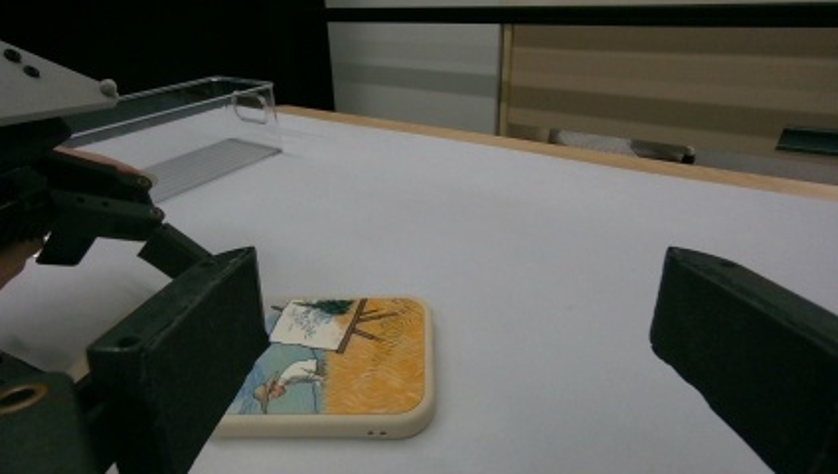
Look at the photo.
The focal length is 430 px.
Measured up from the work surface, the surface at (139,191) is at 6.9 cm.
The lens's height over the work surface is 15.8 cm.
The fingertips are 9.4 cm off the work surface.
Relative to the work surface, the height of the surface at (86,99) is 12.4 cm.
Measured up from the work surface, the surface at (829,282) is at 0.0 cm.
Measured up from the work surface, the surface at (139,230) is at 5.5 cm.
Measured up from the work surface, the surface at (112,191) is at 7.3 cm.
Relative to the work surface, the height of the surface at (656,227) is 0.0 cm.
